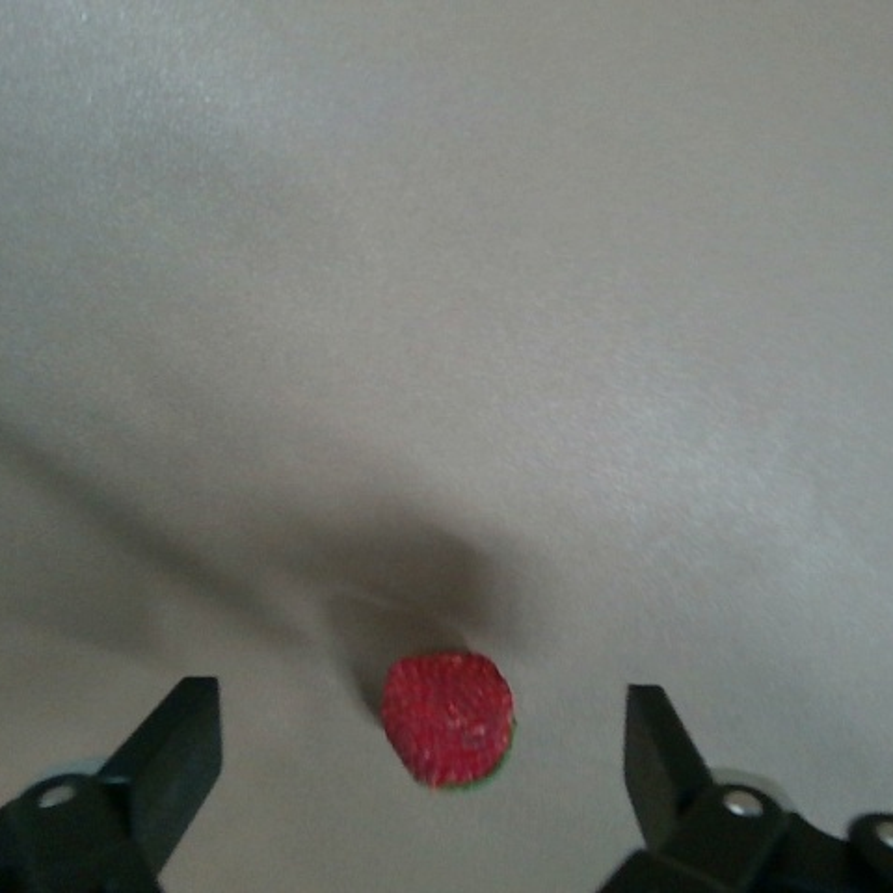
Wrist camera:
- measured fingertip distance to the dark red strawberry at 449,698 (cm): 1.8
